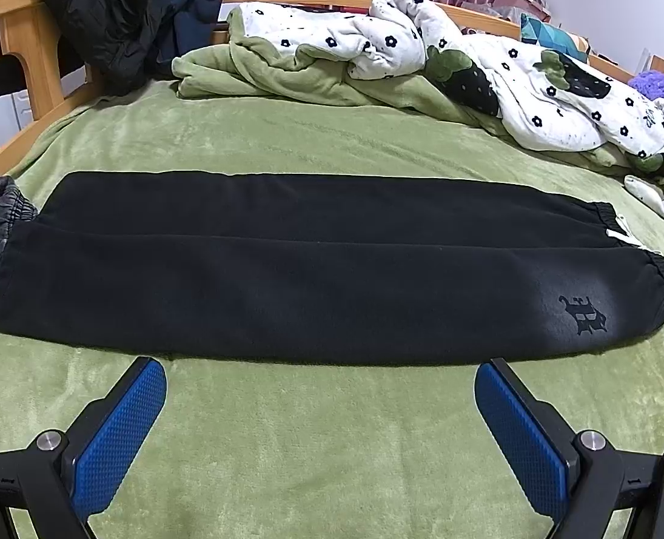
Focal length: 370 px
From the camera's viewpoint, the closer of the spot at [157, 82] and the spot at [367, 523] is the spot at [367, 523].
The distance between the lens and the spot at [453, 358] is 32.7 cm.
Comparing the spot at [368, 248] with the spot at [171, 496], the object at greater depth is the spot at [368, 248].
In this photo, of the spot at [457, 94] and the spot at [348, 504], the more distant one is the spot at [457, 94].
